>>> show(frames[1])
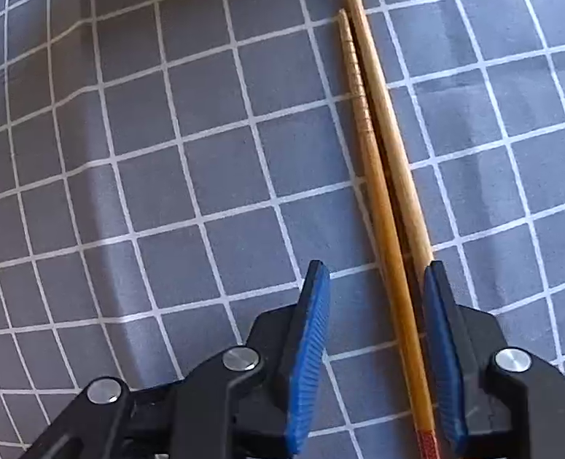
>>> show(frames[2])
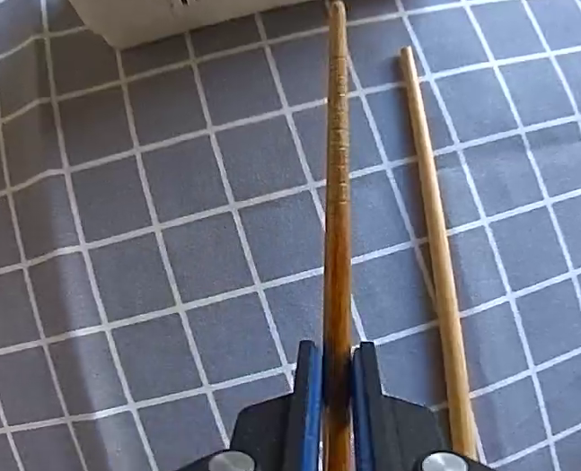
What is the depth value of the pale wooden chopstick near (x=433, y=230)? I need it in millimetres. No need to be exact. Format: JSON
{"estimate_mm": 178}
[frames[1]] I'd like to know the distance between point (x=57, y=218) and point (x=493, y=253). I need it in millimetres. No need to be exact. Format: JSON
{"estimate_mm": 159}
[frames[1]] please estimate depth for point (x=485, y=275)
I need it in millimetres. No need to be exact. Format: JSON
{"estimate_mm": 137}
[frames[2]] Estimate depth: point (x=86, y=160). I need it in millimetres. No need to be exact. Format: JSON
{"estimate_mm": 184}
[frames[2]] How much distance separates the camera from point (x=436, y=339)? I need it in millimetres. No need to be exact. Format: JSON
{"estimate_mm": 176}
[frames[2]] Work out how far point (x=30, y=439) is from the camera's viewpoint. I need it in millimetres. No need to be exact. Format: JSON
{"estimate_mm": 170}
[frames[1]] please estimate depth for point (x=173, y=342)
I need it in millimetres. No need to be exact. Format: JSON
{"estimate_mm": 155}
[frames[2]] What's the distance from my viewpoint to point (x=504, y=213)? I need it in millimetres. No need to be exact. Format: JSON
{"estimate_mm": 182}
